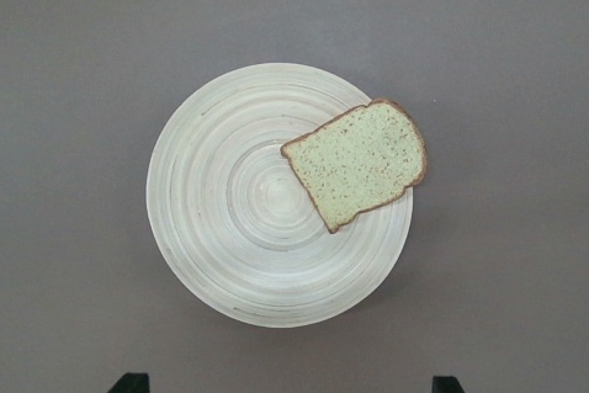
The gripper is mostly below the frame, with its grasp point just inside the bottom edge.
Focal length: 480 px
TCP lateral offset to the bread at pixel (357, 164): right by 4.8 centimetres
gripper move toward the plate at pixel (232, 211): left by 9.7 centimetres, up by 2.0 centimetres, forward by 40.3 centimetres
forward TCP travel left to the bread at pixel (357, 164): 36.6 centimetres
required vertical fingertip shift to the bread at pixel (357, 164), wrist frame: up by 7.5 centimetres
